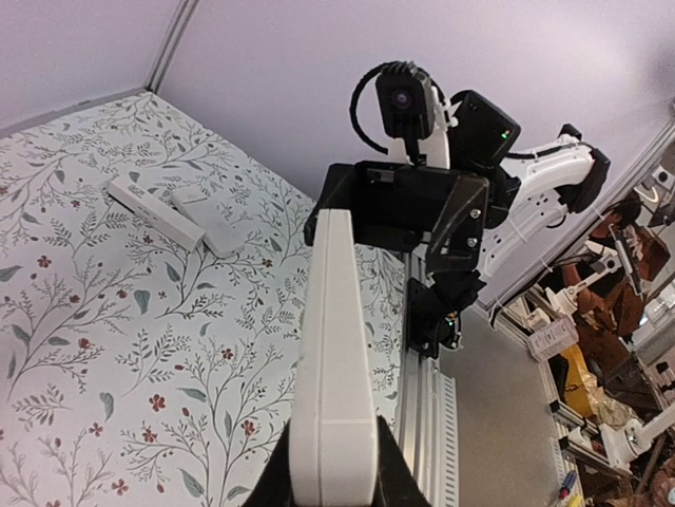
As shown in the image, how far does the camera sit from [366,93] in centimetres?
68.2

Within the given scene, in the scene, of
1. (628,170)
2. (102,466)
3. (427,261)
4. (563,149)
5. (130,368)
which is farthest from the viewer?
(628,170)

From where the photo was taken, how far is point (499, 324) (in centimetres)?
86.6

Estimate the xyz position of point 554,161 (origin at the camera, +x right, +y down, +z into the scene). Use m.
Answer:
(0.286, -0.114, 0.400)

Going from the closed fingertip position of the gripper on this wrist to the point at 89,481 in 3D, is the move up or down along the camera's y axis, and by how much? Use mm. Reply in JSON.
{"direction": "down", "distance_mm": 138}

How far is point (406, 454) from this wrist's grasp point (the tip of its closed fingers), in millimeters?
397

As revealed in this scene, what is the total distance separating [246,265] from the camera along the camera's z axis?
0.503 meters

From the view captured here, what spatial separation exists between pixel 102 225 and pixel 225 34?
520mm

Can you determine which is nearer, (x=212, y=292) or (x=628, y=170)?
(x=212, y=292)

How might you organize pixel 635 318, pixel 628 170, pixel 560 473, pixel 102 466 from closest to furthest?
pixel 102 466
pixel 560 473
pixel 628 170
pixel 635 318

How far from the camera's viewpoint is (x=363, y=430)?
0.056m

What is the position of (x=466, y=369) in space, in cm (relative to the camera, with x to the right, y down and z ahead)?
(25.5, 23.2, 63.6)

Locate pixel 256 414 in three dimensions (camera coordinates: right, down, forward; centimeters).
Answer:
(-8.2, 17.6, 34.9)

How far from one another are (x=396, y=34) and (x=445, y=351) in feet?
2.035

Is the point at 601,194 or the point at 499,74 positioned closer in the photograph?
the point at 499,74

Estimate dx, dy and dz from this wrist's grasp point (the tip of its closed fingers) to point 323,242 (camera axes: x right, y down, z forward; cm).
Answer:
(-0.4, -5.4, 3.4)

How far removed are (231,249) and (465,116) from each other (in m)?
0.348

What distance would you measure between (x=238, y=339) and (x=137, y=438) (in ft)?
0.571

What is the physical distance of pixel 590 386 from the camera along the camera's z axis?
41.94 inches

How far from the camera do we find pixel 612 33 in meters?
0.504

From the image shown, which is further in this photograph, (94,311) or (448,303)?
(448,303)

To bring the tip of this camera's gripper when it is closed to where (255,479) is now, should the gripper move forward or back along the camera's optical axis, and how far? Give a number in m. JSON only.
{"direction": "back", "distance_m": 0.031}

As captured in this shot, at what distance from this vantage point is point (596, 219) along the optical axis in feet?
2.271

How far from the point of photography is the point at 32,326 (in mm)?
258

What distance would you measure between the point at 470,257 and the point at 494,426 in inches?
19.23

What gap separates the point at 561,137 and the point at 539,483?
60.7cm

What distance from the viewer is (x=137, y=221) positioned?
434 mm
